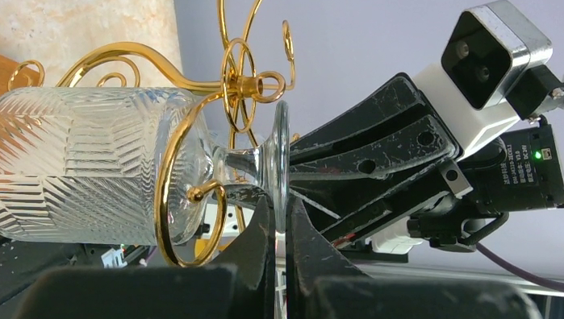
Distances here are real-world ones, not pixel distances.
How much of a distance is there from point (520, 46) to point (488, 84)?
2.2cm

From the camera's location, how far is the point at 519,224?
70.7 centimetres

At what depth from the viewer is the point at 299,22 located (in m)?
0.737

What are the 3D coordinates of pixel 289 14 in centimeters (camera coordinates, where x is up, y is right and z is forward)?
(31.3, 1.5, 73.9)

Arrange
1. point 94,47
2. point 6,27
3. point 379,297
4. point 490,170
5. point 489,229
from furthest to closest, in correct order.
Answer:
point 94,47 > point 6,27 > point 489,229 > point 490,170 > point 379,297

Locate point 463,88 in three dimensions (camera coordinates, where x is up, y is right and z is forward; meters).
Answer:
(0.039, 0.100, 0.190)

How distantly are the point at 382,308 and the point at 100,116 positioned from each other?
0.130 m

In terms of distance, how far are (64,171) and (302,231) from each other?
93 millimetres

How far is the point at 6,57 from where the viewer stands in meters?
0.365

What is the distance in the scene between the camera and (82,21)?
48.4cm

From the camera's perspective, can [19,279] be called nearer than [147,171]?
No

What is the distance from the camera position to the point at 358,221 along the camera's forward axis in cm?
20.8

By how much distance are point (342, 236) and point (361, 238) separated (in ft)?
0.056

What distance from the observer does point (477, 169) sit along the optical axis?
9.38 inches

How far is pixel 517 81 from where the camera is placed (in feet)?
0.554

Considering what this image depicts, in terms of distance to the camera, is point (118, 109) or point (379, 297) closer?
point (379, 297)

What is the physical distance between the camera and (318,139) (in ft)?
0.633

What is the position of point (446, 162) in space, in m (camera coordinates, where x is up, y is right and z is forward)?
(-0.001, 0.088, 0.187)

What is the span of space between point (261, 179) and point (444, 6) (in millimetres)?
670

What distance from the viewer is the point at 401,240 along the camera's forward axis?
45.1cm

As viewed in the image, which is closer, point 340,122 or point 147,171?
point 147,171

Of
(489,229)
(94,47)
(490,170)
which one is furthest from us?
(94,47)

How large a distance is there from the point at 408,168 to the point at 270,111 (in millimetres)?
628
